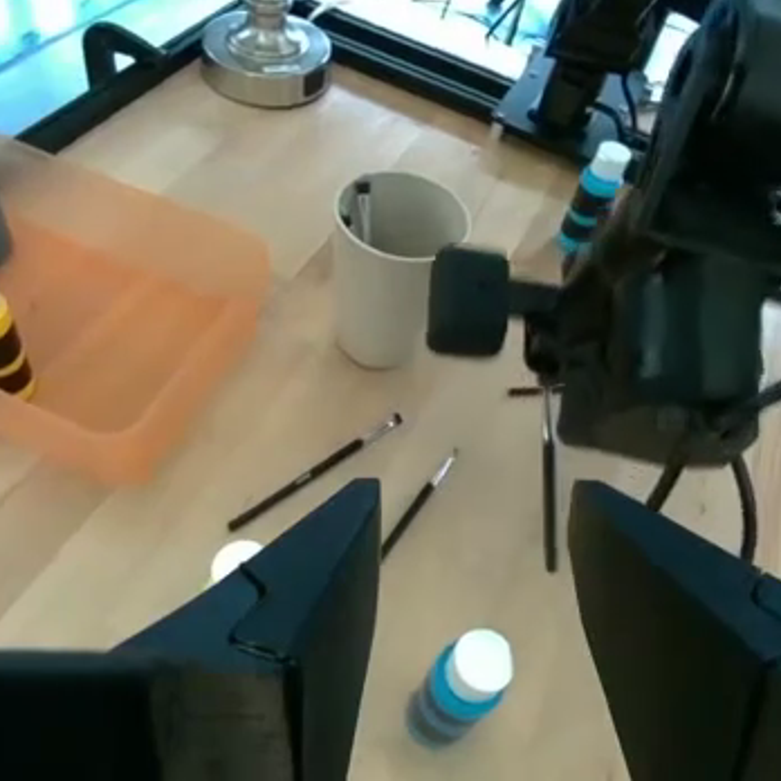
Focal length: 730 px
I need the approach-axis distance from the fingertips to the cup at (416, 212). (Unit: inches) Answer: 15.8 inches.
